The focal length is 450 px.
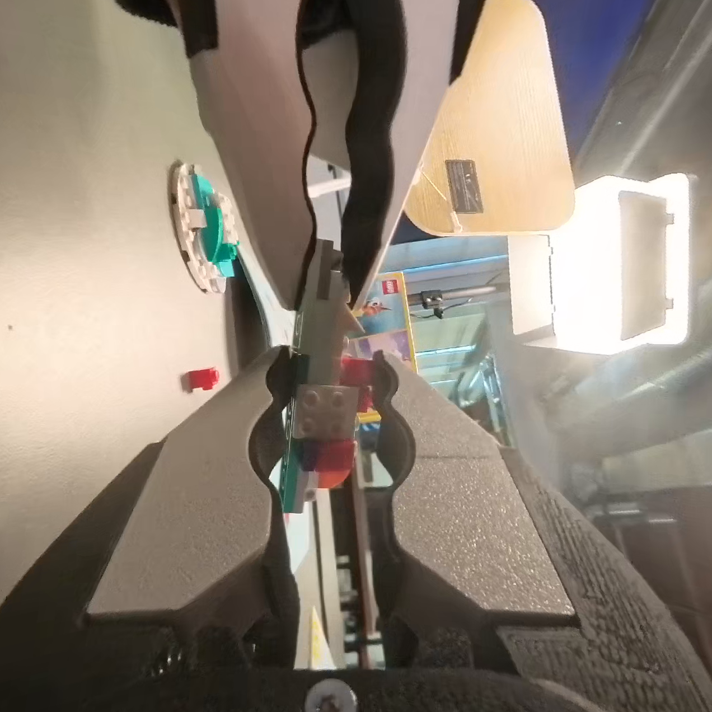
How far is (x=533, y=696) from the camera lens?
0.159 feet

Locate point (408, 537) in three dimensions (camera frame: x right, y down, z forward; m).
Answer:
(0.008, 0.031, 0.073)

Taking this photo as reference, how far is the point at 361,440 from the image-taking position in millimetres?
4152

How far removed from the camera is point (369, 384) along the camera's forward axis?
0.135m

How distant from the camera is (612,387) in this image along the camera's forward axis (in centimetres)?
374.0

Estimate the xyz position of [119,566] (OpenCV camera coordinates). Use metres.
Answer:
(-0.037, 0.033, 0.065)

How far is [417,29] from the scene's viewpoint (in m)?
0.120

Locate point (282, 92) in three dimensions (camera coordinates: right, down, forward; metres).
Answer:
(-0.017, -0.058, 0.107)

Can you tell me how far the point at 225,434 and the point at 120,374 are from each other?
65 millimetres

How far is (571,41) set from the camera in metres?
1.666

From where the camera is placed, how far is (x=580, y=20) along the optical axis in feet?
5.269

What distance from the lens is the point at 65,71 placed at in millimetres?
139

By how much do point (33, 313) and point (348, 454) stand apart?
0.088 m

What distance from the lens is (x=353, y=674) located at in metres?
0.050
